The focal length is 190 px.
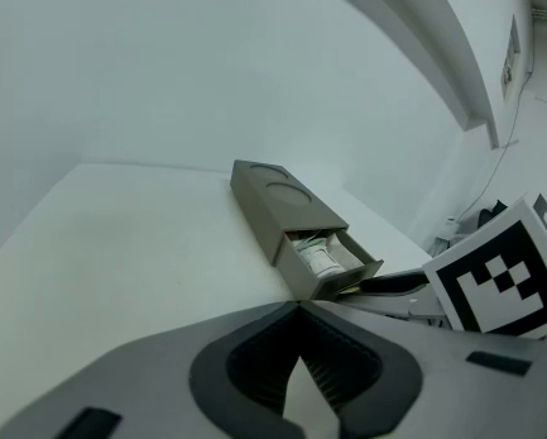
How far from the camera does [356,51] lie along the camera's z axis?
40.3 cm

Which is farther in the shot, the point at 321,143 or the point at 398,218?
the point at 398,218

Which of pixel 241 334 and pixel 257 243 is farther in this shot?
pixel 257 243

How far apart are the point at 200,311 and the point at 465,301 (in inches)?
8.52

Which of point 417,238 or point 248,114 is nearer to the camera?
point 248,114

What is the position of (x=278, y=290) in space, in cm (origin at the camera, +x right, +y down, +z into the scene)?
(0.5, 8.9, 23.3)

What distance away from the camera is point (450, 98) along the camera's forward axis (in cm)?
60.8

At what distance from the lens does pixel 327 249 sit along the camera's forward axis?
26.5 cm

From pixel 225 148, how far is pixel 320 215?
32.5cm

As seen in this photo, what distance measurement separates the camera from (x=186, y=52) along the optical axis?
0.31 m

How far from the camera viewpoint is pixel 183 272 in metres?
0.22

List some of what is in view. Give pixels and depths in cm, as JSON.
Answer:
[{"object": "drawer", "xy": [329, 259], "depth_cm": 23.7}]

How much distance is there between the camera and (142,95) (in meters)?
0.33

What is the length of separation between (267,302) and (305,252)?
82 millimetres

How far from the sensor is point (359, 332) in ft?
0.21

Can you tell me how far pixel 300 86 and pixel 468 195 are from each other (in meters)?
1.85

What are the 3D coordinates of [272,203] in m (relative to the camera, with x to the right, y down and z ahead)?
(-0.002, -0.024, 0.275)

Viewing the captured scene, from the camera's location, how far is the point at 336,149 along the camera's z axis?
0.59m
